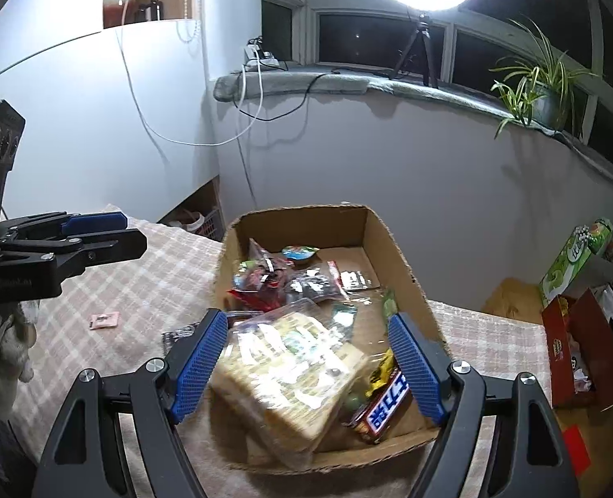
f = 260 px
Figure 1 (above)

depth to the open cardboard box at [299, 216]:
0.300 m
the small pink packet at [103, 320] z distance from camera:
0.233 m
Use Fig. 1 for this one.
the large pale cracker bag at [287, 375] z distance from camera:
0.141 m
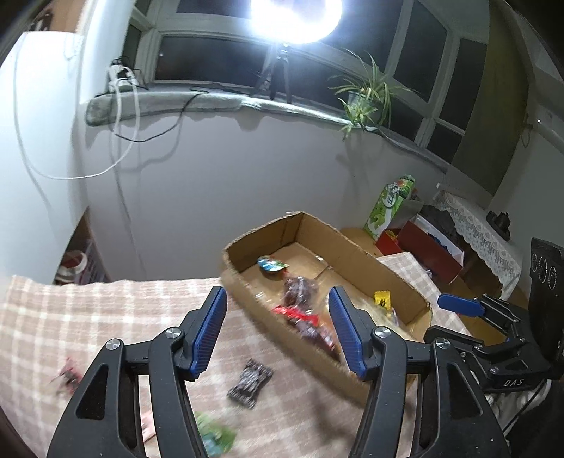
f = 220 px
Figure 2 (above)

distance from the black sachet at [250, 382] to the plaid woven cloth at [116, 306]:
0.177 m
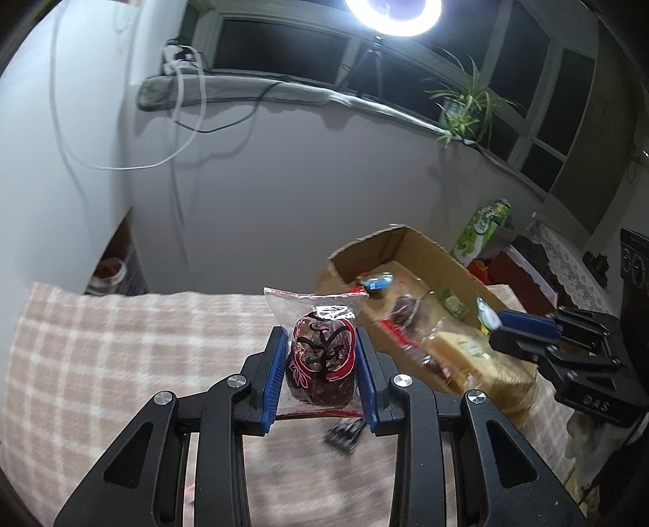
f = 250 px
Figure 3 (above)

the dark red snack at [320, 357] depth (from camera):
0.103 m
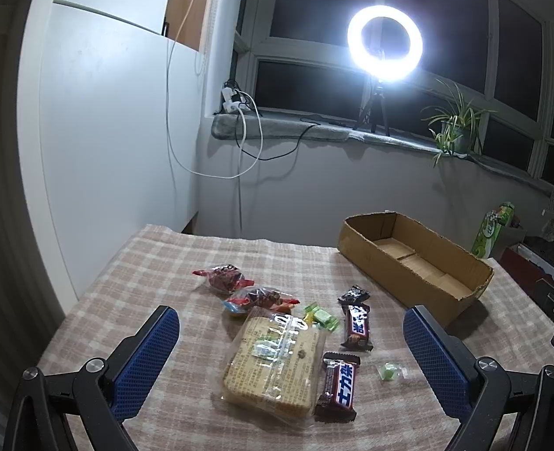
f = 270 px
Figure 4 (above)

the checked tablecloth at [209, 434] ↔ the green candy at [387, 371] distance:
0.195 m
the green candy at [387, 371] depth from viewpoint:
0.247 m
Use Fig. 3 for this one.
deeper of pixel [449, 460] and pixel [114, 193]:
pixel [114, 193]
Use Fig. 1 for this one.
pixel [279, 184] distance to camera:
0.720 m
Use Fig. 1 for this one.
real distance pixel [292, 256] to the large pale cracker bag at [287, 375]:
0.159 m
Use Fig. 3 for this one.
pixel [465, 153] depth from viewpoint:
0.594 m
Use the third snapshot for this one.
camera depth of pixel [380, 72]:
0.460 m
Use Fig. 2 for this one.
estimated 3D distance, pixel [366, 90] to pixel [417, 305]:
0.604 m
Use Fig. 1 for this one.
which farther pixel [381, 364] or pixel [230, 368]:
pixel [381, 364]
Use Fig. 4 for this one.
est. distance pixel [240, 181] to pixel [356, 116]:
0.995 m
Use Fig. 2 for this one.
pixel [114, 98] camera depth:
0.332 m
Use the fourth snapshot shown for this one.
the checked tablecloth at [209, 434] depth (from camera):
0.174 m
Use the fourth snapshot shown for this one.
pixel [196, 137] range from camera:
0.759 m
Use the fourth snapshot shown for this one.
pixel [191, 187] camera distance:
0.788 m
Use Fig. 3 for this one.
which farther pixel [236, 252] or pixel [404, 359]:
pixel [236, 252]
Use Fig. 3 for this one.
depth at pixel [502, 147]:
1.388 m
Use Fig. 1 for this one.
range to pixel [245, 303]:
0.227 m
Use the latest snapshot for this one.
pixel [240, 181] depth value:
0.850 m
